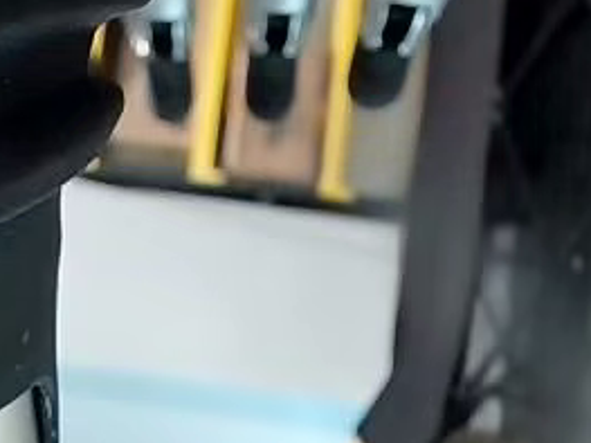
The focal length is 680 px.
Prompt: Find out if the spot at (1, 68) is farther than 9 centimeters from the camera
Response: nope

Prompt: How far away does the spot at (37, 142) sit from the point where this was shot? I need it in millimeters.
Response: 60 millimeters

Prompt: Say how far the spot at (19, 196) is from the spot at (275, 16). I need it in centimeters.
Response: 10.2 centimeters

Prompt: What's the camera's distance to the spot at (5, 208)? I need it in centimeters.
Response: 5.9 centimeters

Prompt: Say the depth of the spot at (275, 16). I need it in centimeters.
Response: 15.0 centimeters

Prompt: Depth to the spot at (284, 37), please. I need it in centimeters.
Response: 15.5 centimeters

